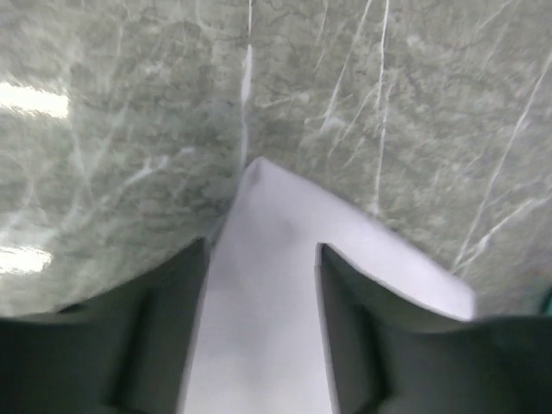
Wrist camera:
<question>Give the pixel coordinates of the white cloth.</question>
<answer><285, 207></answer>
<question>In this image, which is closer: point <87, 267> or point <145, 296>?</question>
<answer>Point <145, 296>.</answer>
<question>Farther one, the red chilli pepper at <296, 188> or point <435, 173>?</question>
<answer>No red chilli pepper visible.</answer>
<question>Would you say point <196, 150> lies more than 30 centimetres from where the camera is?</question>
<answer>No.</answer>
